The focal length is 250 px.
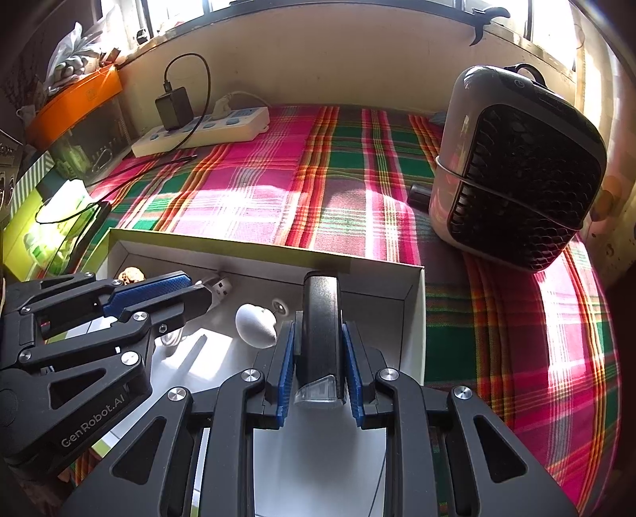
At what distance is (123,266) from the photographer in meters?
0.172

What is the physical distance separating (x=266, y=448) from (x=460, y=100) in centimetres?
21.1

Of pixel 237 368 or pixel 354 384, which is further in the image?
pixel 237 368

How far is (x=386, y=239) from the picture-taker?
173 mm

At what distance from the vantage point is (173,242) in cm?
14.6

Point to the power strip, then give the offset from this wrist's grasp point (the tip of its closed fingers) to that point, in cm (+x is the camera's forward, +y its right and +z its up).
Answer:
(203, 133), offset (14.8, -15.8, 22.1)

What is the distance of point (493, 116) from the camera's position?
3.15 inches

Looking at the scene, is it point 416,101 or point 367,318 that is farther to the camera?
point 416,101

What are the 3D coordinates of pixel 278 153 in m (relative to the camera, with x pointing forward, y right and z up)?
(0.255, -0.043, 0.129)

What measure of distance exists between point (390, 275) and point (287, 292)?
0.063m

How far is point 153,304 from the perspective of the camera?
9.7 cm

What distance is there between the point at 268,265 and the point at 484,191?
13.5 cm

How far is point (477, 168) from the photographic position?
0.348 feet

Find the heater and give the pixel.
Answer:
[517,167]

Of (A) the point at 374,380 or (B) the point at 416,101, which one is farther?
(B) the point at 416,101

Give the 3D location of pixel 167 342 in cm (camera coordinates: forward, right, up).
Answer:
(13.0, -9.4, -4.8)

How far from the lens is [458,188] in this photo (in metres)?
0.122

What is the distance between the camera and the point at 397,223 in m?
0.180

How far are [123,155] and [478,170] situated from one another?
0.576m
